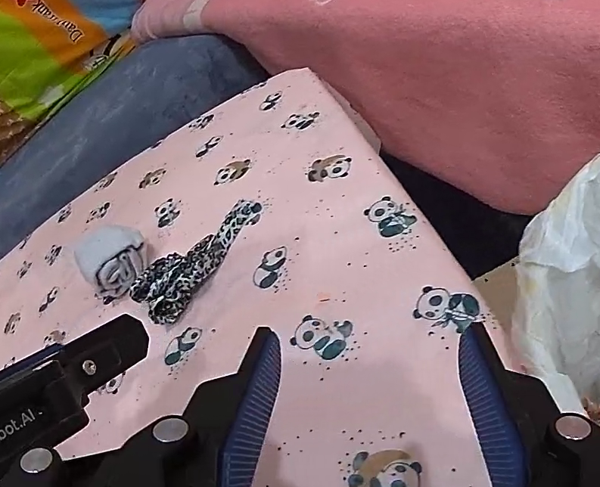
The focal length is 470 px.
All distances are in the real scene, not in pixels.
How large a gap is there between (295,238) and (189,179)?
166 mm

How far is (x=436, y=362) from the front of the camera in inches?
8.47

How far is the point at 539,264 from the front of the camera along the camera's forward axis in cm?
20.2

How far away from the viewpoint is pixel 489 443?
3.44 inches

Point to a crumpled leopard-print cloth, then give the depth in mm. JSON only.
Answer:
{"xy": [189, 271], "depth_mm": 319}

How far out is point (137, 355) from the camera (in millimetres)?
172

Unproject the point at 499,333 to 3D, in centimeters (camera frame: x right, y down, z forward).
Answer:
(9.7, 4.5, 21.3)

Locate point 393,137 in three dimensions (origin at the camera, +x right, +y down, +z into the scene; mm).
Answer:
(115, -134, 571)

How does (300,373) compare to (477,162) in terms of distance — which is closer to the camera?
(300,373)

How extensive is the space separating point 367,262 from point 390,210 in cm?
4.1

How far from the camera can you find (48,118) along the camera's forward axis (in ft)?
3.132

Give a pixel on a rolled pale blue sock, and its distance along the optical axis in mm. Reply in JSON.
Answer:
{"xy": [110, 260], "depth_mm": 346}

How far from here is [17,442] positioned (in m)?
0.102

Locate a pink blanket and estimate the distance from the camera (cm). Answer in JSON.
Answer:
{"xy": [592, 22], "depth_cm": 27.3}

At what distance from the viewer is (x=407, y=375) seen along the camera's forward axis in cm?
21.8

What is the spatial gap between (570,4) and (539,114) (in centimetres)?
10.3

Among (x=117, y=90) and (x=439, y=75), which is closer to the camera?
(x=439, y=75)

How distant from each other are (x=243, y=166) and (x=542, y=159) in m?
0.273

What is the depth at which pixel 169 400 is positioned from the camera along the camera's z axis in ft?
0.905

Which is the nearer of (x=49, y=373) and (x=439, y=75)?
(x=49, y=373)
